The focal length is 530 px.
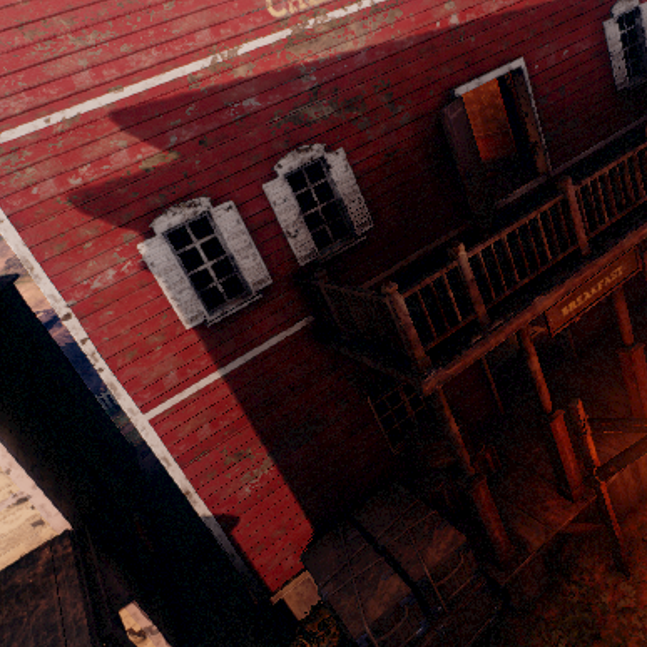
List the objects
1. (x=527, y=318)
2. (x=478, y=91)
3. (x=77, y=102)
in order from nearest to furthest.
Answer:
(x=527, y=318) → (x=77, y=102) → (x=478, y=91)

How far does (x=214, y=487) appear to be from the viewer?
8.75 meters

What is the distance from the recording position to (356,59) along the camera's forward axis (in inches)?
335

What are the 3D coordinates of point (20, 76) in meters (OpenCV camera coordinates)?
(-3.60, -2.99, 6.92)

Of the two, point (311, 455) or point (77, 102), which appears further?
point (311, 455)

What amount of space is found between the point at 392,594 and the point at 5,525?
527 cm

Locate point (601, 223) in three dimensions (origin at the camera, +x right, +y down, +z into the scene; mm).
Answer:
(3881, -1394, 7094)

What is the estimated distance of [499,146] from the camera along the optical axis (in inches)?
503

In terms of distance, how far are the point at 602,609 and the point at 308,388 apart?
5.64 meters

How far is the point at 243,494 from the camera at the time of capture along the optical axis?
29.4 feet

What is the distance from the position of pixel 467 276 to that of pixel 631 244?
2806 millimetres

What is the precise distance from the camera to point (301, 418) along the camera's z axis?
916 centimetres

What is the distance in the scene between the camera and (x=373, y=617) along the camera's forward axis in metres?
7.18

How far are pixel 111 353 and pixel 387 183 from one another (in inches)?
200

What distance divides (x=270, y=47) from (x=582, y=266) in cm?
544

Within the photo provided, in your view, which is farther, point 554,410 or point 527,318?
point 554,410

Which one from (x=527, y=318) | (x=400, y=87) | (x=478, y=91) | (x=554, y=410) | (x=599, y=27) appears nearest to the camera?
(x=527, y=318)

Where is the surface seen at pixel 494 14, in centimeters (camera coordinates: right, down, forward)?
(309, -555, 939)

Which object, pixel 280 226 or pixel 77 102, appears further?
pixel 280 226

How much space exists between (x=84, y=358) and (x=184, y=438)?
21072 millimetres

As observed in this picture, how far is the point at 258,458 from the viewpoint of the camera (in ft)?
29.4

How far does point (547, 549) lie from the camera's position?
836cm

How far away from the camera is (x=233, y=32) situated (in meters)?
7.76
